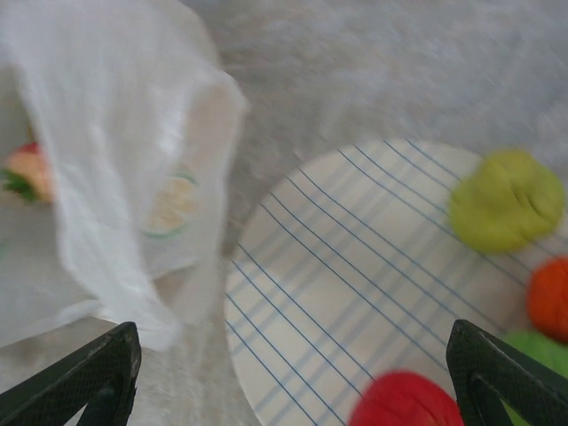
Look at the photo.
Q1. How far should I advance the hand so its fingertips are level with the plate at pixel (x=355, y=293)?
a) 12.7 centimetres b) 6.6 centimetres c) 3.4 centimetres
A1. a

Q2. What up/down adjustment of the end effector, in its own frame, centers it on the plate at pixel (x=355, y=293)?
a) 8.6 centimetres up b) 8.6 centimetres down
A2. b

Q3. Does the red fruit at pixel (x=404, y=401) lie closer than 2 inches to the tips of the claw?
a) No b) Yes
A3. a

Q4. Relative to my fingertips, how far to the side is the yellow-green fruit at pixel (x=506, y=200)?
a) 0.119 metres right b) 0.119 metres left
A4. a

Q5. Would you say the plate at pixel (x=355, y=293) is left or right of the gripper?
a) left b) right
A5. b

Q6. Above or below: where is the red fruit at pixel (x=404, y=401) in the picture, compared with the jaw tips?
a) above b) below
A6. b

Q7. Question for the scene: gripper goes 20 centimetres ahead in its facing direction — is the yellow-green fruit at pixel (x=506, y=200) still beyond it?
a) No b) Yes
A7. a

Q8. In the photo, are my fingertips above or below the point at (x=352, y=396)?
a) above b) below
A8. a

